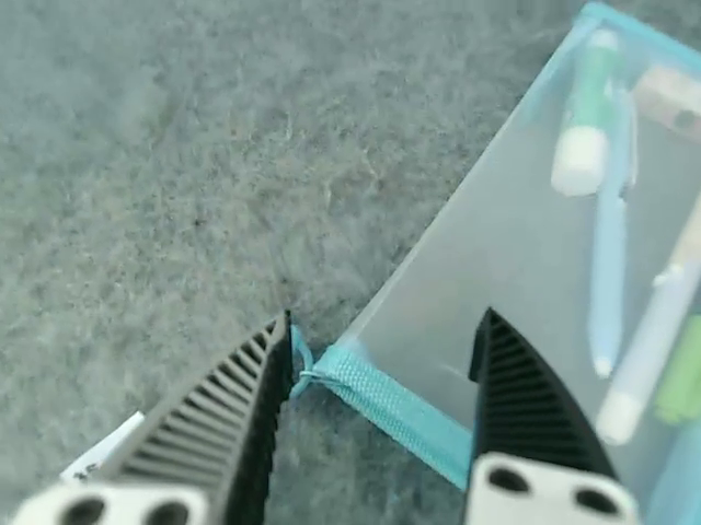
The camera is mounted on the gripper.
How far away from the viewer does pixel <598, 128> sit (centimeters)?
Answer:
21.1 centimeters from the camera.
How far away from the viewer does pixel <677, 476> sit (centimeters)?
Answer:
15.5 centimeters from the camera.
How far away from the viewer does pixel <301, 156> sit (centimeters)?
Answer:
21.9 centimeters from the camera.
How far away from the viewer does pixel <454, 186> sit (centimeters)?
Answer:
20.7 centimeters from the camera.
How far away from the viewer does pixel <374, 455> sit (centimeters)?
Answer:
16.5 centimeters from the camera.
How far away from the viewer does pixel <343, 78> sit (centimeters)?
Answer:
23.7 centimeters from the camera.
